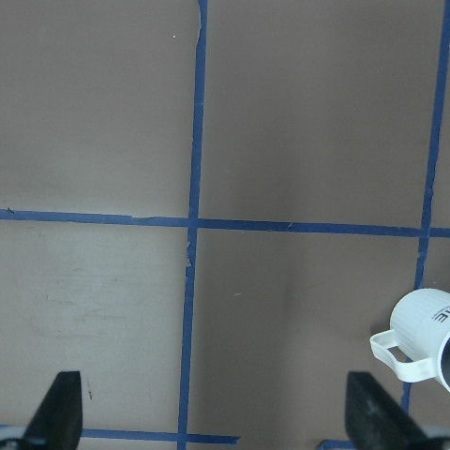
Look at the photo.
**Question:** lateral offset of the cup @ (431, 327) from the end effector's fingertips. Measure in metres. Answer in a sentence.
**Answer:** The left-right offset of the cup @ (431, 327) with respect to the end effector is 0.213 metres to the right.

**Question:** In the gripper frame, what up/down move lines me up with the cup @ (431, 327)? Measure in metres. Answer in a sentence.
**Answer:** For the arm to point straight at the cup @ (431, 327), its up/down shift in gripper coordinates is 0.058 metres down.

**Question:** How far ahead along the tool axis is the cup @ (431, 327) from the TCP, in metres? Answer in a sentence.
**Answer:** In the pointing direction, the distance still to close between the jaws and the cup @ (431, 327) is 0.223 metres.

